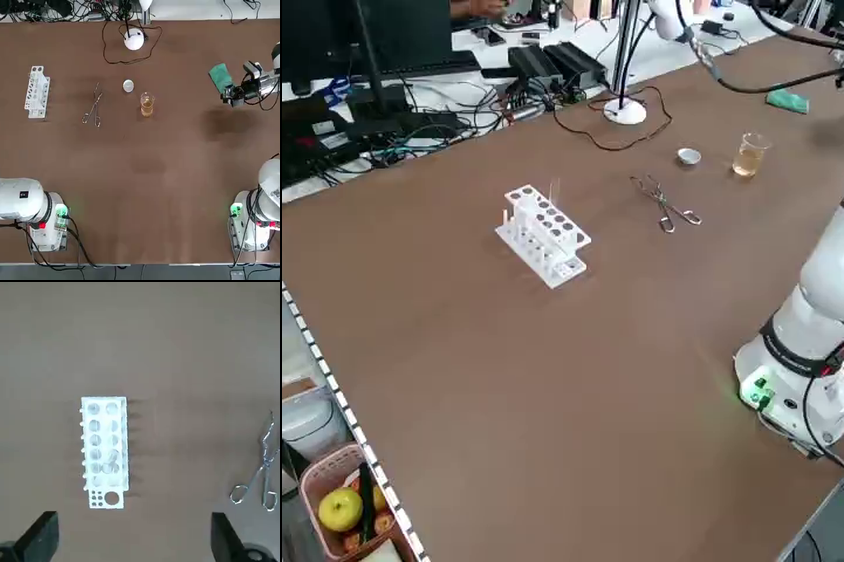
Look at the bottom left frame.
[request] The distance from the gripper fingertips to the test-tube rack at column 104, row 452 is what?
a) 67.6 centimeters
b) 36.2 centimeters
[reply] b) 36.2 centimeters
